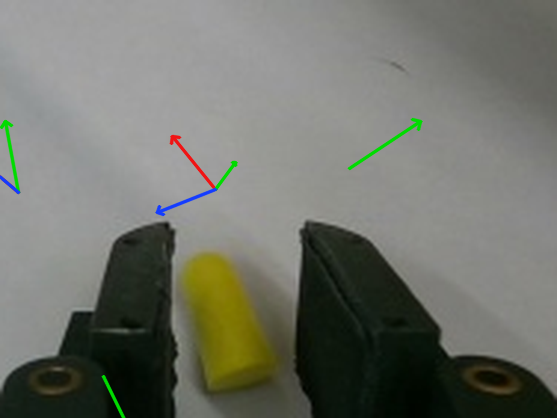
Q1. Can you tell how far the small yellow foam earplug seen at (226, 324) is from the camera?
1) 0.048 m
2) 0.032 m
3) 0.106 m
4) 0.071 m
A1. 3)

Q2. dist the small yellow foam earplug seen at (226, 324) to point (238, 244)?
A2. 0.021 m

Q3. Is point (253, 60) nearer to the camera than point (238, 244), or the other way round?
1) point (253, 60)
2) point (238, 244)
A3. 2)

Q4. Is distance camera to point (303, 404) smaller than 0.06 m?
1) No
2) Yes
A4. 1)

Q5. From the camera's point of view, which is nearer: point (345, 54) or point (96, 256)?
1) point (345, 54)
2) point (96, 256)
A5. 2)

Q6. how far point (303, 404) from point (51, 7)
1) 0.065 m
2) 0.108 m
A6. 2)

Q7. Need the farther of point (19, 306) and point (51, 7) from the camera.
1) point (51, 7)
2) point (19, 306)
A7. 1)

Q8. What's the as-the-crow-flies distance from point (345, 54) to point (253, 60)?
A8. 0.021 m

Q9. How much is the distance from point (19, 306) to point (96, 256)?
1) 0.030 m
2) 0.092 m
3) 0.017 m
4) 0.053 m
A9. 3)

